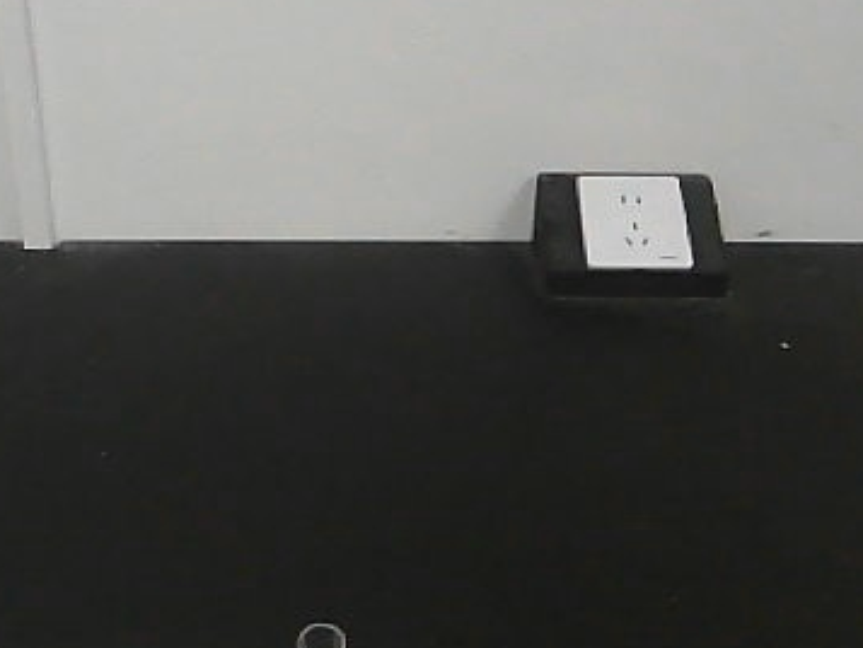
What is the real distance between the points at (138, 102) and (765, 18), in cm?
52.1
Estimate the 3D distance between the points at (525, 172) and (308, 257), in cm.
20.2
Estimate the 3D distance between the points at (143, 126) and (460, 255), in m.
0.296
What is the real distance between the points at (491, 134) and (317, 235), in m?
0.178
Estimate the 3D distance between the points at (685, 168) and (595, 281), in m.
0.138
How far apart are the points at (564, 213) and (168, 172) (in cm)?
34.0
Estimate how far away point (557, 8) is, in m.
0.958
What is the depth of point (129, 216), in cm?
104.5
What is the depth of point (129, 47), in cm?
97.8
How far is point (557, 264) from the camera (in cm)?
96.7
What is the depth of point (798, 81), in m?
0.996
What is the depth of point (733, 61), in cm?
98.4
